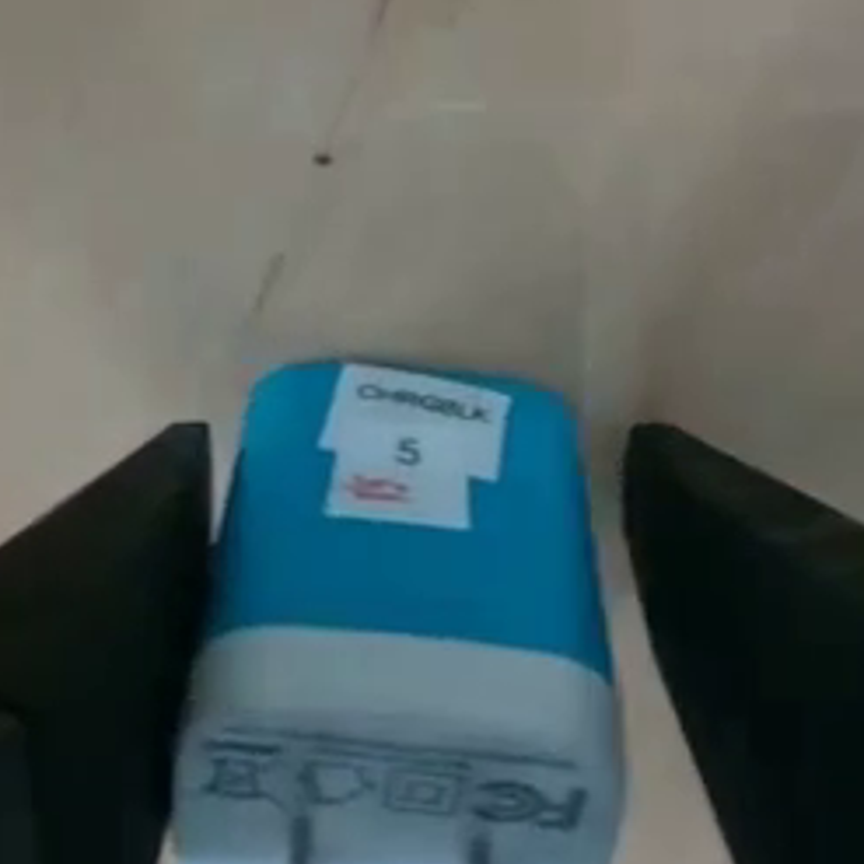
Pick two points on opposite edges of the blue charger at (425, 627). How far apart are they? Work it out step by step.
Physical size ~ 2.9 cm
Edges: (208, 627), (603, 627)
Apparent size = 603 - 208 = 395 px
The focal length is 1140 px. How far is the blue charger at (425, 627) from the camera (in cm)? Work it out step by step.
Distance = focal length * physical size / apparent size = 1140 * 2.9 / 395 = 8.4 cm
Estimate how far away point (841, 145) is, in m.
0.088
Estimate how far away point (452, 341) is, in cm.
10.2
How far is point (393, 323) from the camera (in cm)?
10.1
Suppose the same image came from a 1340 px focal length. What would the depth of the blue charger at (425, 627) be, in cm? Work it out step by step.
Distance = focal length * physical size / apparent size = 1340 * 2.9 / 395 = 9.8 cm
